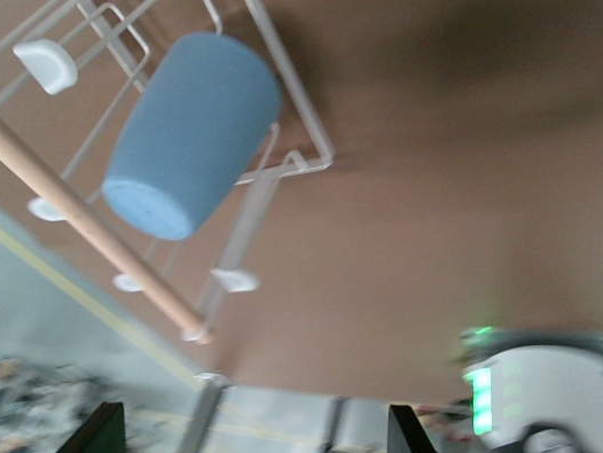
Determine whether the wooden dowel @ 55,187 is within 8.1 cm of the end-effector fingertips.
no
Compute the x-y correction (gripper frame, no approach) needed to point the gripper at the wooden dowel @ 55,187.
10.6 cm left, 8.5 cm up
